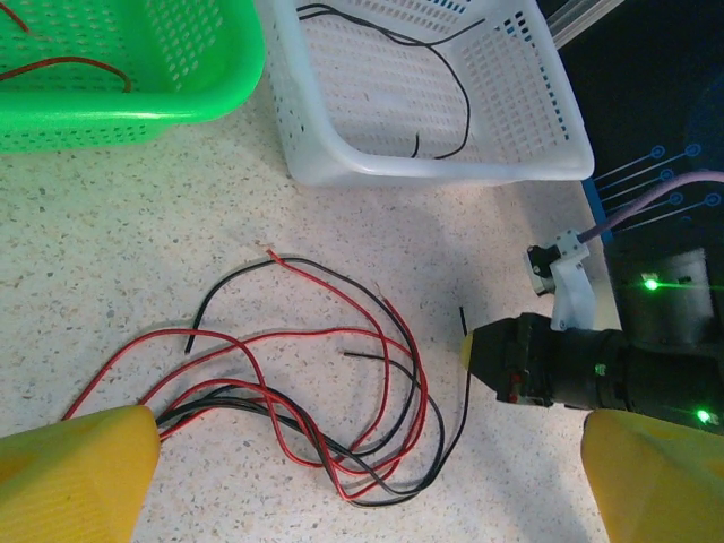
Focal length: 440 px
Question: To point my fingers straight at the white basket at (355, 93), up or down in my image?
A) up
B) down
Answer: A) up

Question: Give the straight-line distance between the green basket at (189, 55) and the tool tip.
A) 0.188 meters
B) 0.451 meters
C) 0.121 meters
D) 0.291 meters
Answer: D) 0.291 meters

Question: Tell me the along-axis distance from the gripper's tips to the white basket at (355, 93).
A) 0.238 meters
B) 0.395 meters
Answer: B) 0.395 meters

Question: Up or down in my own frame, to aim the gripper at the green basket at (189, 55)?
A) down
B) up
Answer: B) up

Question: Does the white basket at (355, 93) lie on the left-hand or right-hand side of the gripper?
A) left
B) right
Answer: A) left

